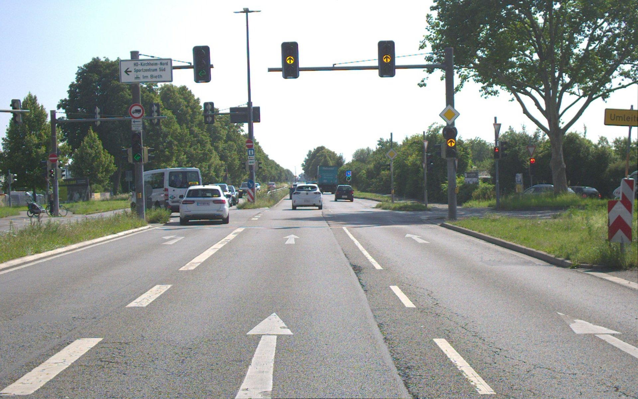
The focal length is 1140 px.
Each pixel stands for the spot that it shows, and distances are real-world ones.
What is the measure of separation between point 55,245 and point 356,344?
49.0 ft

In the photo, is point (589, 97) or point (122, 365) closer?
point (122, 365)

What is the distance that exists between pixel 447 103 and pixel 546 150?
3387cm

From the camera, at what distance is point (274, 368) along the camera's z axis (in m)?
9.61

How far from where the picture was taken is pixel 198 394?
844cm

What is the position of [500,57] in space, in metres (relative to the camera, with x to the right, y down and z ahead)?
(9.29, -6.93, 57.56)

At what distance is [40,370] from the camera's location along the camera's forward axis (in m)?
9.47

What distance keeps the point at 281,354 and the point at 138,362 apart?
4.32 ft

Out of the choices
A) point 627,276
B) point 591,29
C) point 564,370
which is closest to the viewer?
point 564,370

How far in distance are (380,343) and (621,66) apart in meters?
48.6

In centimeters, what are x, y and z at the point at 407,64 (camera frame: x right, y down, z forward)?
(349, -502, 4380)

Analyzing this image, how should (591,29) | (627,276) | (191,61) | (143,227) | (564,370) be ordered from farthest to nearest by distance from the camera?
(591,29) > (191,61) > (143,227) > (627,276) > (564,370)

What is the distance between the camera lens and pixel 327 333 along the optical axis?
11.9 m

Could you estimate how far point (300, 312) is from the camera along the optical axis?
543 inches

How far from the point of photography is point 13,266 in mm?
20407

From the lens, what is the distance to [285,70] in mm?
43905

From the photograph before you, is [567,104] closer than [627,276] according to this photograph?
No

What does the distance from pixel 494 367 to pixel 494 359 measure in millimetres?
505

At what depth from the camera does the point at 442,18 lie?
60.0 metres

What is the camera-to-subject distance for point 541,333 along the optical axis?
1192cm

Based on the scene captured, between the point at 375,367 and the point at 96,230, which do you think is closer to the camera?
the point at 375,367

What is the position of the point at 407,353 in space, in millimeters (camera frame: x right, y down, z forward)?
(829, 1440, 10462)

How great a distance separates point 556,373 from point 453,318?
3923 mm
